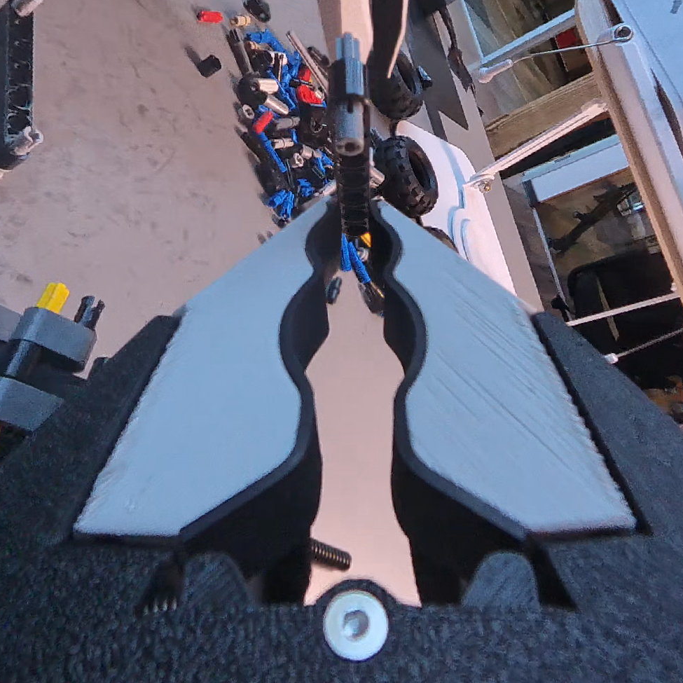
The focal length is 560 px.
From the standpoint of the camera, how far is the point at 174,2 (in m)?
0.240

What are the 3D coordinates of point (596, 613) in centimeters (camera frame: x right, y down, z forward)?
(2.6, 2.6, 6.0)

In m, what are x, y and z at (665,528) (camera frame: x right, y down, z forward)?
(0.037, 0.020, 0.067)

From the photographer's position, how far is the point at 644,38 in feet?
1.094

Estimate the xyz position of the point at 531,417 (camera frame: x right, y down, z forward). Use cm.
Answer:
(2.6, 0.9, 7.9)

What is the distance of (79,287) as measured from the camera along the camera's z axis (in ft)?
0.574

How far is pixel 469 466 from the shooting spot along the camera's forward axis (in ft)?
0.241

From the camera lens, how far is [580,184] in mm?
3614

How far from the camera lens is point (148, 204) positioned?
20.4 centimetres

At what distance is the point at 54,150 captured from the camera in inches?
7.00

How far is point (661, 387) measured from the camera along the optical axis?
219.4 cm

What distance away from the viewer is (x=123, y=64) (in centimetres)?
20.8
